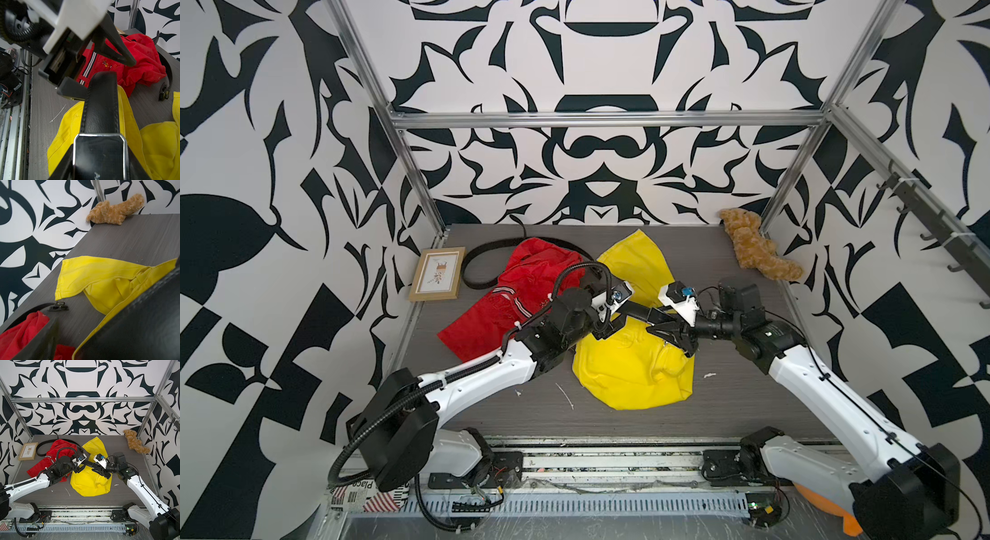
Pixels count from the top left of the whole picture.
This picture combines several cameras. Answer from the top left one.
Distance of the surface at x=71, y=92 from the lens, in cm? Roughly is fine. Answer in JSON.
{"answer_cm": 12}
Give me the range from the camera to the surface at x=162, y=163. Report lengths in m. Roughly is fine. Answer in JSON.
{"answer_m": 0.21}
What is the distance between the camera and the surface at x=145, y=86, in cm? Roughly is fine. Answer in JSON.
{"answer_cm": 40}
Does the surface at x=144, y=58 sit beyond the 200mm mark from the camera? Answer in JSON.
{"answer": true}
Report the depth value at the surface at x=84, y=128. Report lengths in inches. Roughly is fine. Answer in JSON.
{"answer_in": 3}
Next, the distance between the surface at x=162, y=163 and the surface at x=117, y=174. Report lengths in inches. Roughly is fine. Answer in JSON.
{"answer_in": 9}
